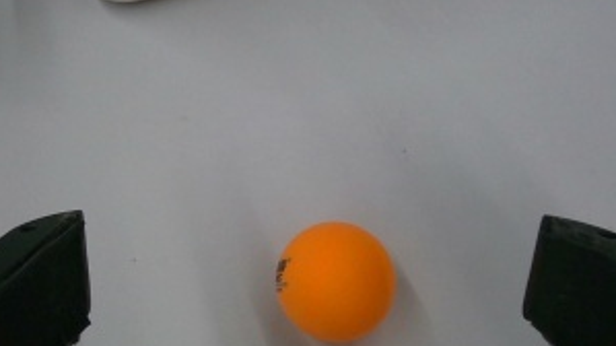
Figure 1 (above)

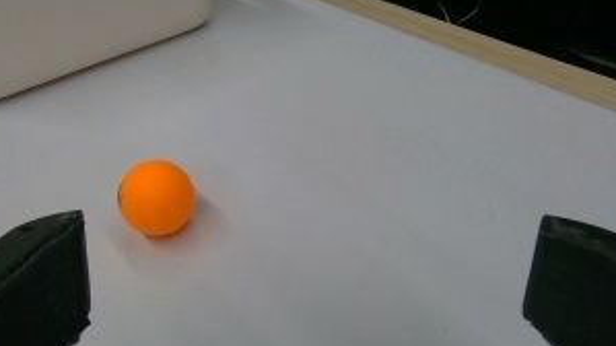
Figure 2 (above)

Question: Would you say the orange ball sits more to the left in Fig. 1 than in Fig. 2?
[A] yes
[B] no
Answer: B

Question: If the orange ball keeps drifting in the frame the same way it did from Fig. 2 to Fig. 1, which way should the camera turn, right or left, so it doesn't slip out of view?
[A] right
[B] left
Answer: A

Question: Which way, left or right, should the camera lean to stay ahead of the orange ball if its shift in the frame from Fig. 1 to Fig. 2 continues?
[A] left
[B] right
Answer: A

